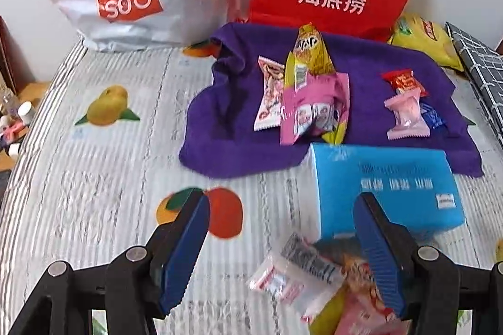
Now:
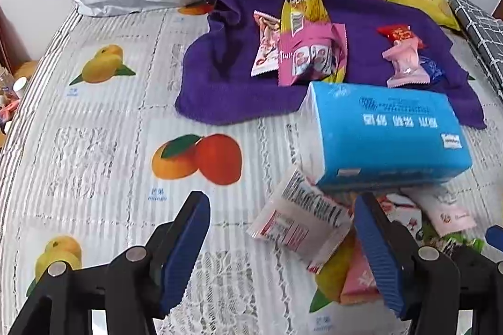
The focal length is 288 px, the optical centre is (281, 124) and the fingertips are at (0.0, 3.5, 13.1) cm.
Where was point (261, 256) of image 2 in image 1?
[259, 306]
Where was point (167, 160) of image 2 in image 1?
[171, 211]
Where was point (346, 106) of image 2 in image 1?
[344, 170]
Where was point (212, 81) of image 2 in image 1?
[216, 138]
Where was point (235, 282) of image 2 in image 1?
[234, 328]
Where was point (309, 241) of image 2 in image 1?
[303, 295]
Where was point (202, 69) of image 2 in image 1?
[206, 123]
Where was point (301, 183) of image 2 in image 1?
[298, 243]
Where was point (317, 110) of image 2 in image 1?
[316, 174]
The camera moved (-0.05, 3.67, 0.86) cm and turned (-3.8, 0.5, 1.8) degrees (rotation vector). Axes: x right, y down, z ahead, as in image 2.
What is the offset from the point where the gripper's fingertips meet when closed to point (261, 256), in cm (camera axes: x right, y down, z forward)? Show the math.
Same point in image 1: (259, 306)
Lens distortion: too large to triangulate
Estimated depth ≈ 21.1 cm
Right of the camera ≈ -1.6 cm
Down from the camera ≈ 10.5 cm
From the fingertips = (right, down, depth) - fingertips = (-1.6, 10.5, 21.1) - (0.0, 3.5, 13.1) = (-1.6, 7.0, 8.0) cm
Would the fingertips close on that exact spot? no
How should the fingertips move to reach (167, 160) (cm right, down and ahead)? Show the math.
Same point in image 1: (171, 211)
Lens distortion: too large to triangulate
Estimated depth ≈ 24.6 cm
Right of the camera ≈ -10.3 cm
Down from the camera ≈ 3.3 cm
From the fingertips = (right, down, depth) - fingertips = (-10.3, 3.3, 24.6) - (0.0, 3.5, 13.1) = (-10.3, -0.2, 11.5) cm
Would the fingertips close on that exact spot? no
